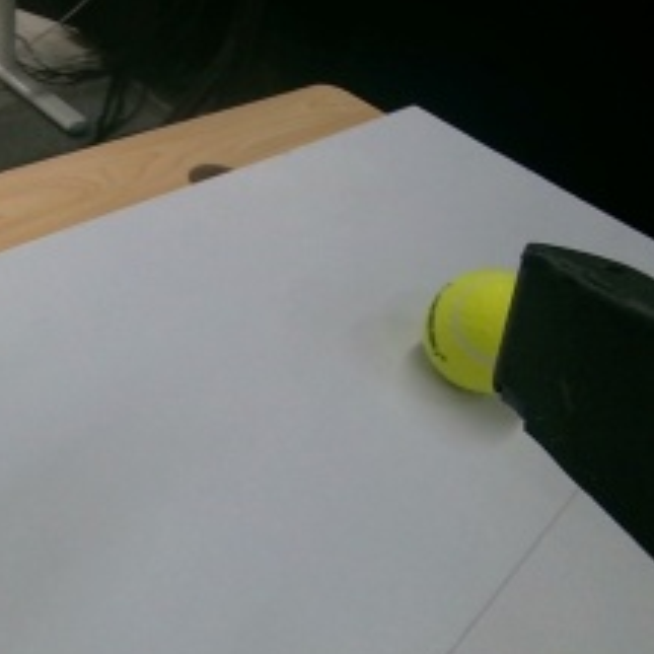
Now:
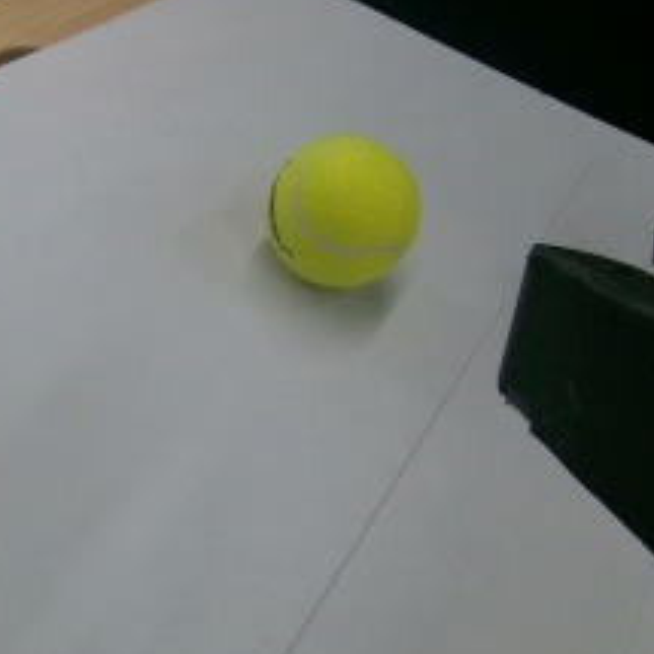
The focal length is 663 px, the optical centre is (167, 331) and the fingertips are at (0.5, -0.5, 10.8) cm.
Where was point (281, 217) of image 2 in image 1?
[439, 329]
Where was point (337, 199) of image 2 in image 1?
[489, 319]
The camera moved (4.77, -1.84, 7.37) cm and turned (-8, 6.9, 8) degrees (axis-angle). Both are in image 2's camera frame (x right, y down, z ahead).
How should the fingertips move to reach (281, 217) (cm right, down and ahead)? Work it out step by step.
Same point in image 1: (439, 329)
Lens distortion: small
Corrected for the turn = (439, 329) rotated by (8, -6.9, -8) degrees = (344, 206)
Parallax in x = 344 - 281 = 63 px
Pixels from centre = 344 - 167 = 177 px
Depth = (focal length * move right - pixels from centre * move ahead) / parallax = (663 * 4.77 - 177 * 7.37) / 63 = (3162.51 - 1304.49) / 63 = 1858.02 / 63 = 29.5 cm
Right of the camera = (x - centre x) * depth / focal length = (281 - 167) * 29.5 / 663 = 5.1 cm
Down from the camera = (y - centre y) * depth / focal length = (217 - 331) * 29.5 / 663 = -5.1 cm
Offset = (right, down, depth) - fingertips = (5.1, -5.1, 29.5) - (0.5, -0.5, 10.8) = (4.6, -4.6, 18.7) cm
Between the fingers? no
